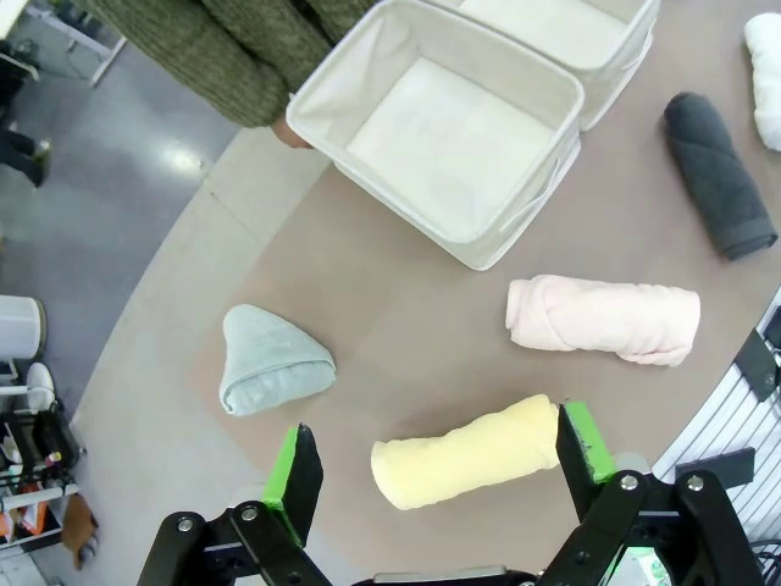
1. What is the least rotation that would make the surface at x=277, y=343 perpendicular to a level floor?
approximately 15 deg
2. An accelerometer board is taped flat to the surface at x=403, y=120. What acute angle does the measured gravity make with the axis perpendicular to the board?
approximately 2 deg
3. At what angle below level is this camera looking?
approximately 72 deg
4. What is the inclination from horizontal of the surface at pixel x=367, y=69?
approximately 83 deg
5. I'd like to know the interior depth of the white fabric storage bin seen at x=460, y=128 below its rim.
approximately 13.5 centimeters
